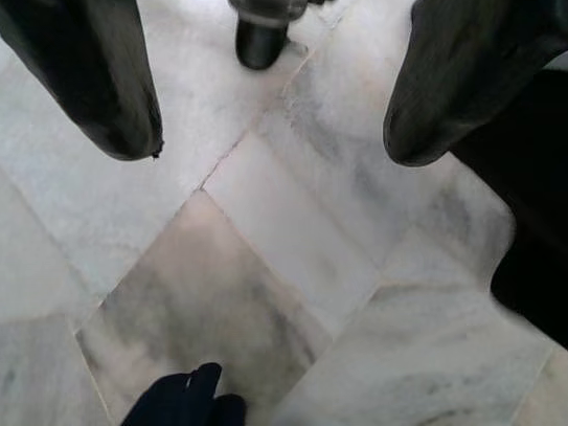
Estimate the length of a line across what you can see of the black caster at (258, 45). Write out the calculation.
Actual size: about 6.5 cm
Opposite edges: (236, 43), (283, 48)
Apparent size = sqrt((283 - 236)^2 + (48 - 43)^2) = 47 px
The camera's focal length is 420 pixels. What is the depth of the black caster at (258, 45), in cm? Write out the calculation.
Distance from the camera = focal length * actual size / apparent size = 420 * 6.5 / 47 = 58.1 cm
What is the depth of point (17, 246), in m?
0.61
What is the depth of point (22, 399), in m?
0.62
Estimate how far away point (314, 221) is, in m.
0.63
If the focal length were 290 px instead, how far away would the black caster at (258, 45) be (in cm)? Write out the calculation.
Distance from the camera = focal length * actual size / apparent size = 290 * 6.5 / 47 = 40.1 cm
